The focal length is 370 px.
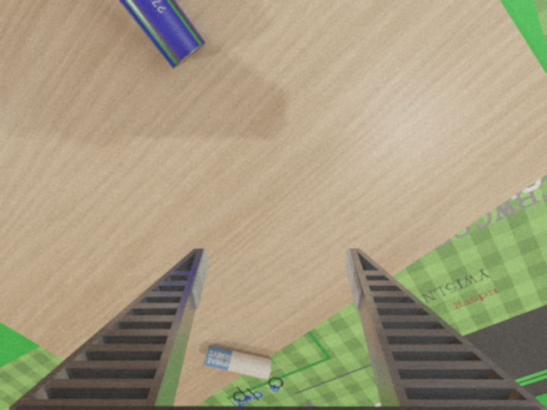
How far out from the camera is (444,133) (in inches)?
8.04

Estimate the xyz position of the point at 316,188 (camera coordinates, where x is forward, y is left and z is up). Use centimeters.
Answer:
(22.3, -2.6, 1.0)

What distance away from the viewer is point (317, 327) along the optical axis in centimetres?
27.6

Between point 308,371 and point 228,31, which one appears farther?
point 308,371

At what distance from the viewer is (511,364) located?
0.285m

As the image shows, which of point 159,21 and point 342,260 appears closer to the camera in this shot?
point 159,21

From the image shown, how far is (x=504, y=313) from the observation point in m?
0.262

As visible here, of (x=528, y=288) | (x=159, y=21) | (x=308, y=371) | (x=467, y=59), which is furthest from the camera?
(x=308, y=371)

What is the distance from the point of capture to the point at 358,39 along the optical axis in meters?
0.185

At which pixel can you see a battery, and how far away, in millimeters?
(238, 362), 277 millimeters

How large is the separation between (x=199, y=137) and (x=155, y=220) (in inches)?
2.55

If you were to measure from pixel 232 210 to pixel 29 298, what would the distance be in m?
0.172

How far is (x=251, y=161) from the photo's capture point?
0.216 meters

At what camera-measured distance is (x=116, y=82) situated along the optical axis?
0.652 ft

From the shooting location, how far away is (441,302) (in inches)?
10.25

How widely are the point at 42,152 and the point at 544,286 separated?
0.334 meters

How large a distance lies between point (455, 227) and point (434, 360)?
0.514ft

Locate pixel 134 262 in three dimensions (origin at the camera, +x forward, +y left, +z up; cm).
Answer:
(25.3, 9.6, -3.9)
